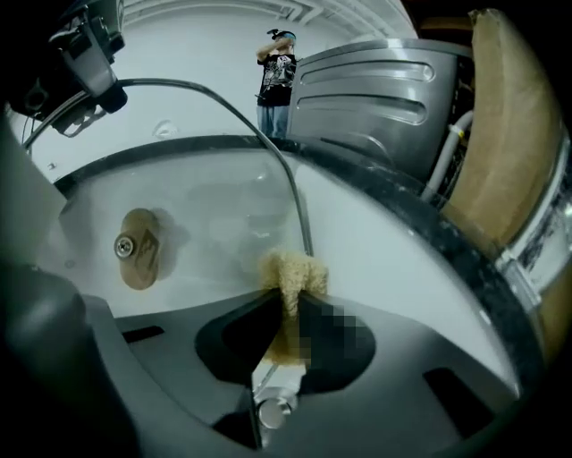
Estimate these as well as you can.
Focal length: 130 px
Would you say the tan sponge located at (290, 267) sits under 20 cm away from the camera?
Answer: yes
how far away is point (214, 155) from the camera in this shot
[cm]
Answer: 11.6
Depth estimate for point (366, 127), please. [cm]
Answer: 23.9
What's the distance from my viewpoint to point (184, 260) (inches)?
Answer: 4.3
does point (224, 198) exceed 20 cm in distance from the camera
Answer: no
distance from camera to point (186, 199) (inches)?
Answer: 4.5
